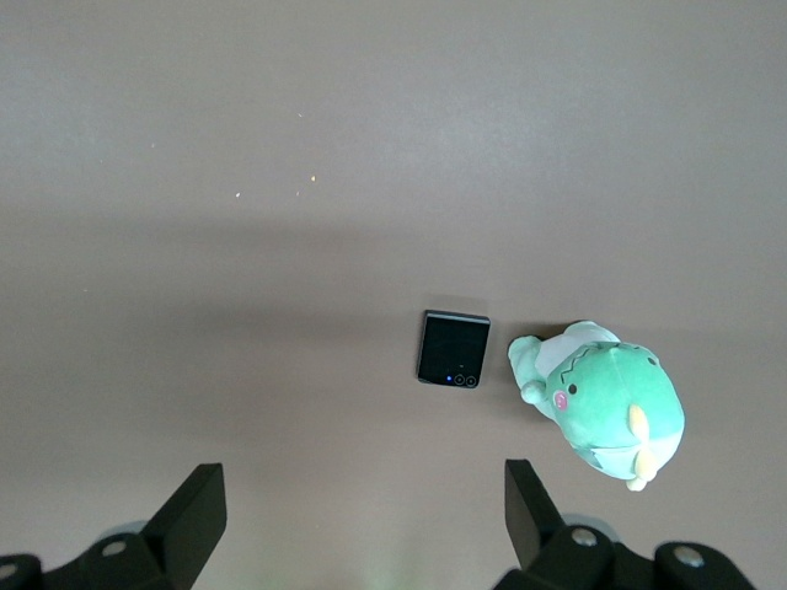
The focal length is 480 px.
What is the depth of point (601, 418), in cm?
37.0
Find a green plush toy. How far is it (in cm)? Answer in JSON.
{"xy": [610, 411], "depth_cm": 36.7}
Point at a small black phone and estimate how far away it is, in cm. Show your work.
Location: (453, 349)
Opposite edges: (448, 385), (457, 314)
Size in the image = √((457 - 448)² + (385 - 314)²) = 72 px
Actual size ≈ 8.3 cm
Depth = focal length · actual size / size in the image = 480 · 8.3 / 72 = 55.3 cm
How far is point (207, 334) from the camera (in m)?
0.536
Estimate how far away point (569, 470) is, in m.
0.579
